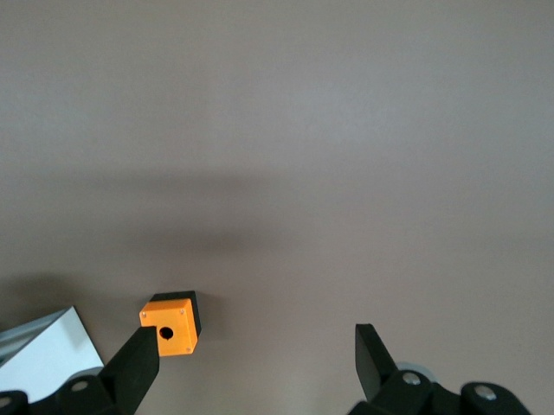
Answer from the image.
Operator: In this image, how far are the gripper's fingertips from the orange box at pixel (x=173, y=322)? Reply in plain English.
Robot: The orange box at pixel (x=173, y=322) lies roughly 39.5 centimeters from the fingertips.
